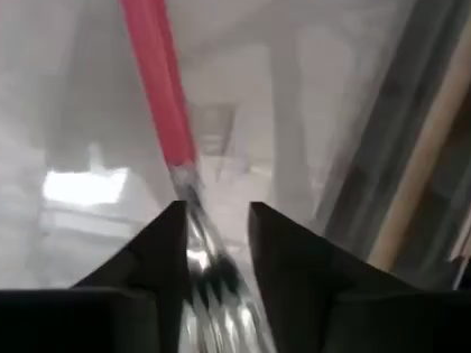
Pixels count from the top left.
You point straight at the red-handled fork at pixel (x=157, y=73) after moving 0.024 metres to the left and 0.031 metres up.
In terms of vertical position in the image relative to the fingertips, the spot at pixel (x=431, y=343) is further down.
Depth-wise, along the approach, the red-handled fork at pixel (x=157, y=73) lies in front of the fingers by 0.090 metres.
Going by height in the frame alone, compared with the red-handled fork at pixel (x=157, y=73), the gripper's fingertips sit lower.
